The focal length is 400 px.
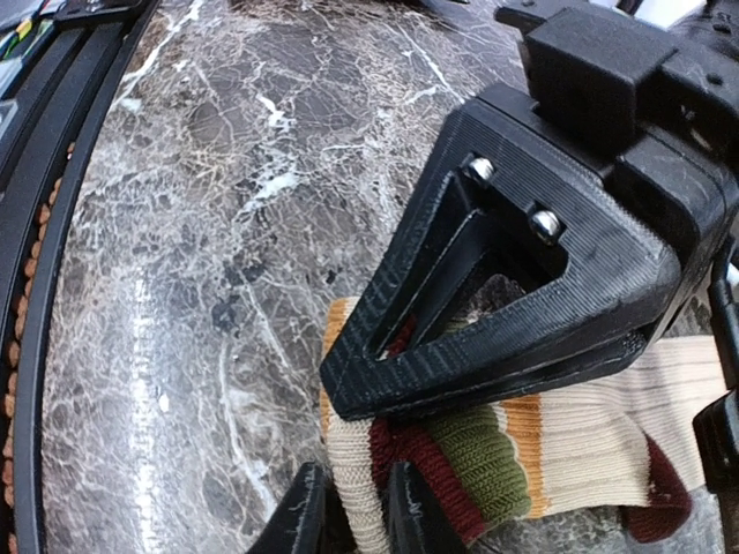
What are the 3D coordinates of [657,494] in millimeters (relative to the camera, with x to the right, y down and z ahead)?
(100, 72, 92)

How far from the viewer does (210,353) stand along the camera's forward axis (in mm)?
111

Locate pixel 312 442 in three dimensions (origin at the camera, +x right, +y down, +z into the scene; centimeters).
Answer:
(-1.3, 4.7, 10.5)

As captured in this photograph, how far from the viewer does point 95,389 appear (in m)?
0.097

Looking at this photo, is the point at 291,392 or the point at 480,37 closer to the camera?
the point at 291,392

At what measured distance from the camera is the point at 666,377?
0.133 meters

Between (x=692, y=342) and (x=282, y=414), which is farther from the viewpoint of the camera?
(x=692, y=342)

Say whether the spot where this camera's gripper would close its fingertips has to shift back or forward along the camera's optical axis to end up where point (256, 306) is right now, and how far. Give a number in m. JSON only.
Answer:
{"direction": "forward", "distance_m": 0.029}

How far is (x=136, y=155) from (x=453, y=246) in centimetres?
13.3

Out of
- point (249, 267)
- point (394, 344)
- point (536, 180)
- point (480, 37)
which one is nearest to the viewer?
point (536, 180)

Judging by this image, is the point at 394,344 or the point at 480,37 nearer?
the point at 394,344

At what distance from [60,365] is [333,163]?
12.9cm

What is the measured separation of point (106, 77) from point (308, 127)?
12.2 cm

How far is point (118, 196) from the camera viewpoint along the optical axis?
5.17 inches

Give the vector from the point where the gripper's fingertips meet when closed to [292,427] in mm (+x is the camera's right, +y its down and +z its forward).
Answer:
(-19, -9, 12)

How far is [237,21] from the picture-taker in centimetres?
21.8

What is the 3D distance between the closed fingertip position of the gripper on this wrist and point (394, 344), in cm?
3.7

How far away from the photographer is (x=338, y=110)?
0.598ft

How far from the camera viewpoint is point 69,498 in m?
0.079

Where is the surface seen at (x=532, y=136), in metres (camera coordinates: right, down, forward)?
(0.038, -0.031, 0.077)

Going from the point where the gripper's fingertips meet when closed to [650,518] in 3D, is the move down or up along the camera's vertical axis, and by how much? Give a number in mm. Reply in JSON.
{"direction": "down", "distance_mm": 34}

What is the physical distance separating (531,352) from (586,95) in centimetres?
5.0

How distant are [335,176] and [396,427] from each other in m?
0.103

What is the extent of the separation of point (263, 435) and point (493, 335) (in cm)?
6.9

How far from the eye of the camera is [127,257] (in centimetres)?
12.0

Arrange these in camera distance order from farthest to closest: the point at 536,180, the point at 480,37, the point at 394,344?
1. the point at 480,37
2. the point at 394,344
3. the point at 536,180

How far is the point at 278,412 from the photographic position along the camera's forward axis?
107mm
